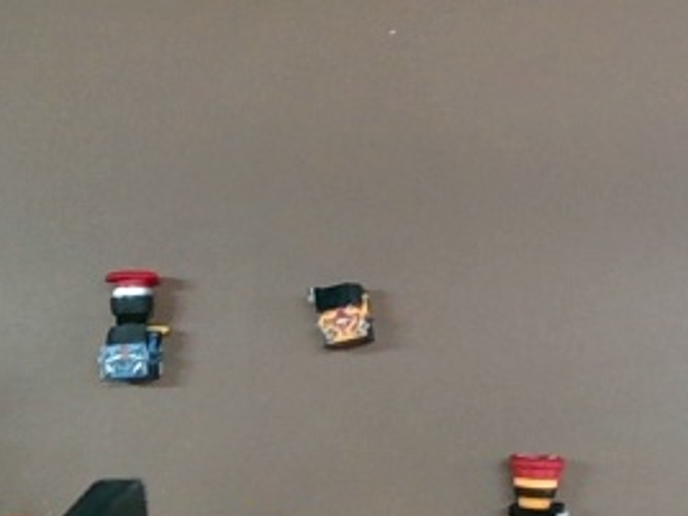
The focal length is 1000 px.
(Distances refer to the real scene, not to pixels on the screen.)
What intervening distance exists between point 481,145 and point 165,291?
26.2cm

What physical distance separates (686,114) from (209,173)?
0.370 m

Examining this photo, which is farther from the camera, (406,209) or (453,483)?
(406,209)

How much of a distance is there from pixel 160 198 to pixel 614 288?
35.6cm

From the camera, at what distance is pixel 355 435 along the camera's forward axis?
2.399 ft

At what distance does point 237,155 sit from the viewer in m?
0.797

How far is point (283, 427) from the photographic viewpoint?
745 millimetres

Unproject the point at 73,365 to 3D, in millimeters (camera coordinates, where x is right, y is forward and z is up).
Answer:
(-196, 795, -78)

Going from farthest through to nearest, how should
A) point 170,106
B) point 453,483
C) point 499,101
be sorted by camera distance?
point 170,106
point 499,101
point 453,483

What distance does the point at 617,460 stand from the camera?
0.681 meters

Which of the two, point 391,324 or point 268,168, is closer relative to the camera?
point 391,324

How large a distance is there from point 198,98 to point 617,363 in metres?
0.386

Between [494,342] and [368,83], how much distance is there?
0.742ft

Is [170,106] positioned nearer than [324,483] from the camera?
No

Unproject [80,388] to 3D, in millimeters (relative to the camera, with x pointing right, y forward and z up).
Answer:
(-189, 790, -95)

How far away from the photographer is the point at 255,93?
804mm

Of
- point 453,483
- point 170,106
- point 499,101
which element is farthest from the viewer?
point 170,106

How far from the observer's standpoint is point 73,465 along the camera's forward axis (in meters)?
0.779

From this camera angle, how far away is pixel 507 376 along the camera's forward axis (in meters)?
0.711

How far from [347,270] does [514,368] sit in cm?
14.4

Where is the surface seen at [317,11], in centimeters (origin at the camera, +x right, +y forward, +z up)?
(-2.1, 80.5, 19.9)

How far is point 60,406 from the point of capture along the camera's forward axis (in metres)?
0.791

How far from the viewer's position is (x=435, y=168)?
29.73 inches
